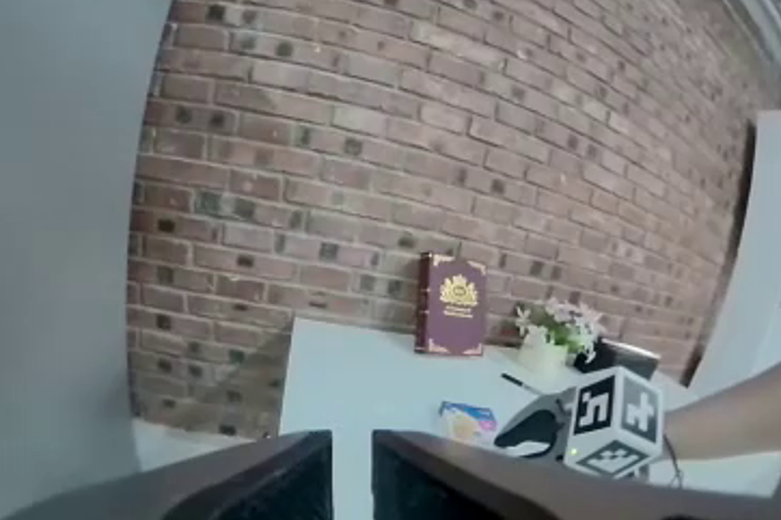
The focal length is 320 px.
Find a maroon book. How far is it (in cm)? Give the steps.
Location: (451, 318)
Edges: (449, 355), (453, 257)
Span in the image = √((453 − 449)² + (355 − 257)²) = 98 px
Real span ≈ 21.3 cm
Distance from the camera = focal length × real span / span in the image = 320 × 21.3 / 98 = 69.6 cm
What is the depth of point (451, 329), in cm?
67.6
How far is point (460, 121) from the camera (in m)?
0.681
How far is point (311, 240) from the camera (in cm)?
70.6
